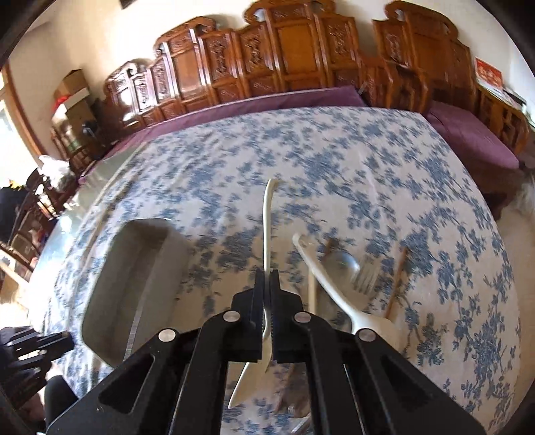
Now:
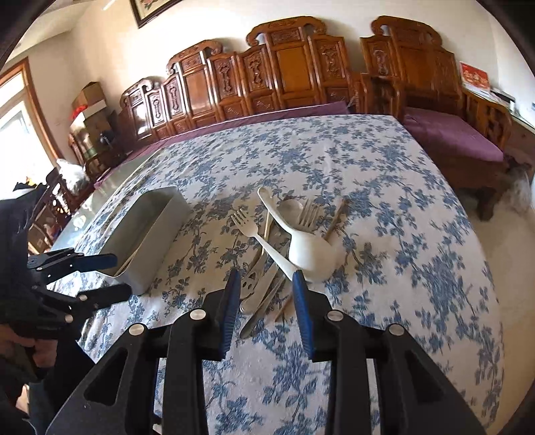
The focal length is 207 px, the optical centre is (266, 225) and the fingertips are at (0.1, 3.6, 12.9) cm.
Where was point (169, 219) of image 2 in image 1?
[167, 270]
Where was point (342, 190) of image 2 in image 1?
[398, 232]
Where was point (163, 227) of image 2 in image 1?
[161, 283]
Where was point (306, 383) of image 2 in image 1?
out of view
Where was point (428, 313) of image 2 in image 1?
[470, 384]
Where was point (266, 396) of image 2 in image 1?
out of view
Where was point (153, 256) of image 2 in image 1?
[155, 322]
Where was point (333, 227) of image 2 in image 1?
[394, 293]
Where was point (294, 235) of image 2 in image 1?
[356, 318]
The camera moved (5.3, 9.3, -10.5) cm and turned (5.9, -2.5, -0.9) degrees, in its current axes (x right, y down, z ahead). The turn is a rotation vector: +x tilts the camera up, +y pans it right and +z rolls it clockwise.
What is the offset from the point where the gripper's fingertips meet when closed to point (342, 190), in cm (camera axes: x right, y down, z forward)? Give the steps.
Same point in image 1: (398, 232)
Lens distortion: too large to triangulate
Estimated depth ≈ 32.4 cm
Right of the camera ≈ 12.7 cm
Down from the camera ≈ -5.9 cm
From the fingertips = (right, down, depth) - fingertips = (12.7, -5.9, 32.4) - (0.1, 3.6, 12.9) = (12.6, -9.5, 19.5) cm
Would the fingertips close on that exact spot? no
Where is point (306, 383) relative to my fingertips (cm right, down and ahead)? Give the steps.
Same point in image 1: out of view, so can't triangulate
Estimated depth ≈ 14.9 cm
Right of the camera ≈ 3.7 cm
Down from the camera ≈ 14.8 cm
From the fingertips = (right, down, depth) - fingertips = (3.7, 14.8, 14.9) - (0.1, 3.6, 12.9) = (3.6, 11.2, 2.0) cm
Would the fingertips close on that exact spot? no
